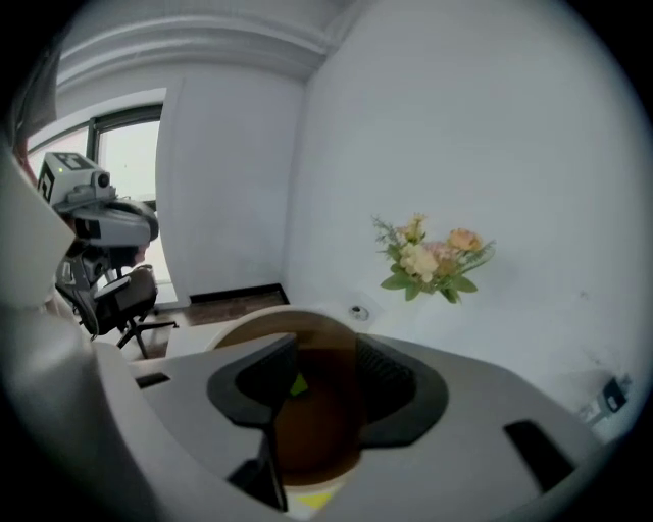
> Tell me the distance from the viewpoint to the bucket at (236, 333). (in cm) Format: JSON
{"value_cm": 14.1}
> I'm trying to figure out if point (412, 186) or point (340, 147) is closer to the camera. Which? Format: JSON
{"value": "point (412, 186)"}
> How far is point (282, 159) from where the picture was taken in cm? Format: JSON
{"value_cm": 109.8}
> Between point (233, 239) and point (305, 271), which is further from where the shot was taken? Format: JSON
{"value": "point (233, 239)"}
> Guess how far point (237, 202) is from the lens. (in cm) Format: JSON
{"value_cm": 109.8}
